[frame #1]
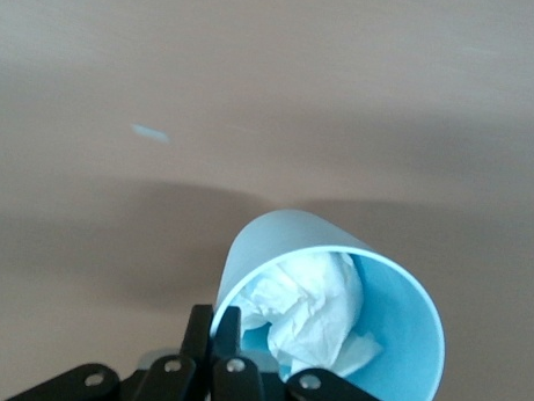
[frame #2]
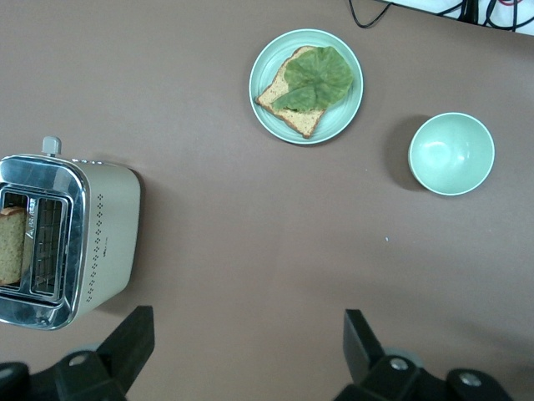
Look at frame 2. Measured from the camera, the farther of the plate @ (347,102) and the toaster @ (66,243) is the plate.
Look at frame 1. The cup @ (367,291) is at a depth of 214 millimeters.
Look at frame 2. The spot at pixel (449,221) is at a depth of 586 millimeters.
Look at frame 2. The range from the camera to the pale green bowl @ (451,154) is 562 millimeters.
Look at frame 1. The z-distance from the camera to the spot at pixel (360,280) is 216 millimeters.
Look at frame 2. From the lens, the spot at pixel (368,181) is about 593 millimeters away.
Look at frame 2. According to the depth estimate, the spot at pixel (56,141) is 503 millimeters from the camera.
